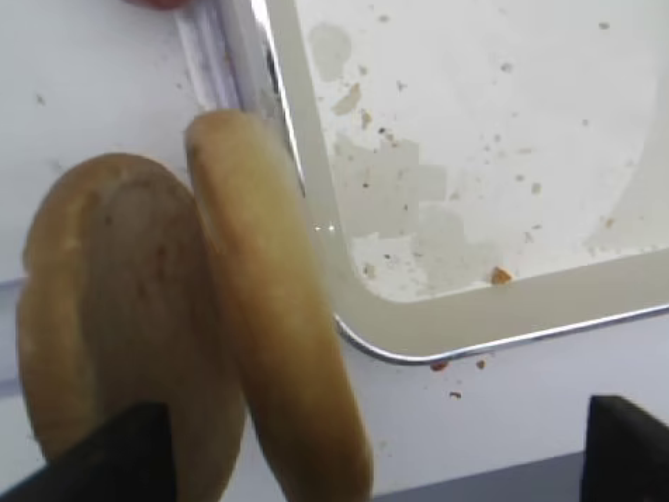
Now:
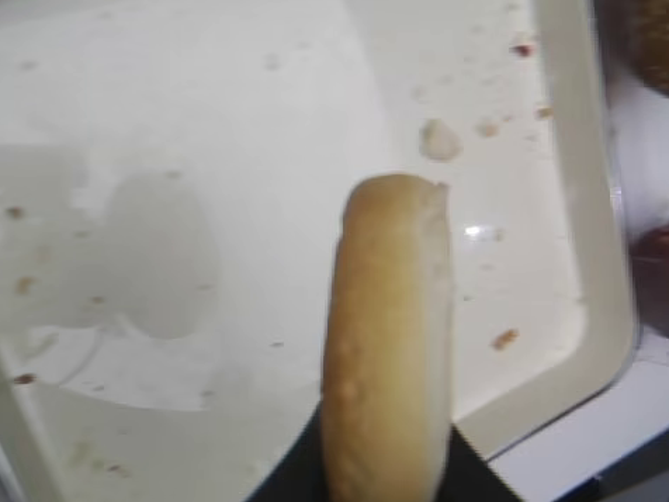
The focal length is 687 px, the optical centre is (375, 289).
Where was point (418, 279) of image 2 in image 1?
moved
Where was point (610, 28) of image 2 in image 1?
out of view
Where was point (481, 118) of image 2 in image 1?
out of view
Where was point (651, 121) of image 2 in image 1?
out of view
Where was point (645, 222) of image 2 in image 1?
out of view
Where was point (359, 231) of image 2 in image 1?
moved
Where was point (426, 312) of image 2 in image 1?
moved
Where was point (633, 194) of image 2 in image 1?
out of view
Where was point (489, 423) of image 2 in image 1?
out of view
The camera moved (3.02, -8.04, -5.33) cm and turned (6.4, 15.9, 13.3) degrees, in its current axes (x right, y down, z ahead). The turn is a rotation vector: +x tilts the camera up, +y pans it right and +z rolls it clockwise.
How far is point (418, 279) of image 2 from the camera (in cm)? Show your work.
Match in image 1: it moved, so can't triangulate
Estimated depth ≈ 7.9 cm
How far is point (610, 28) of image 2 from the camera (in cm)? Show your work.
Match in image 1: out of view, so can't triangulate
Estimated depth ≈ 28.2 cm
